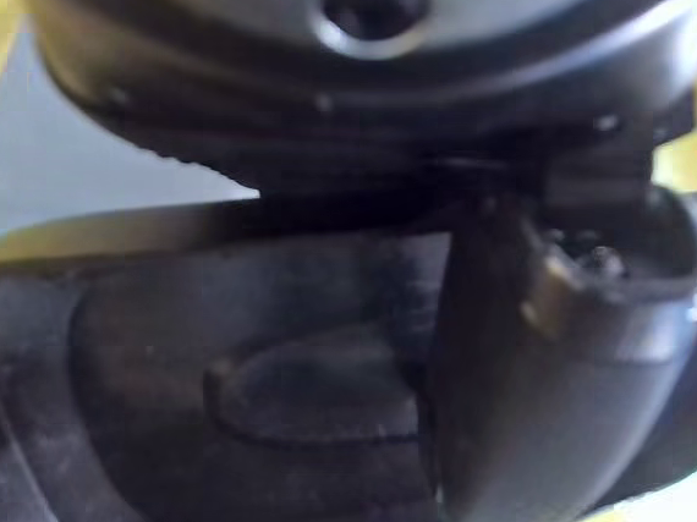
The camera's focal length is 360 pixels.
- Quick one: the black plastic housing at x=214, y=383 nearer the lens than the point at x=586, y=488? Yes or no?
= no
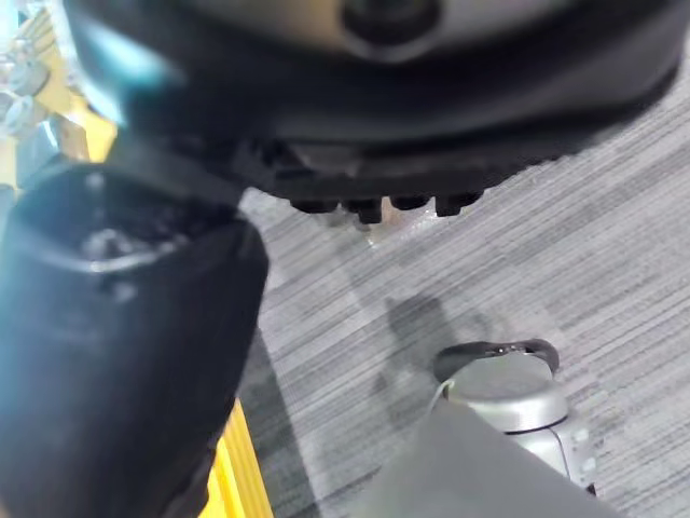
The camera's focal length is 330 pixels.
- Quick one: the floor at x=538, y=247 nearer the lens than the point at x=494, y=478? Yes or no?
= no
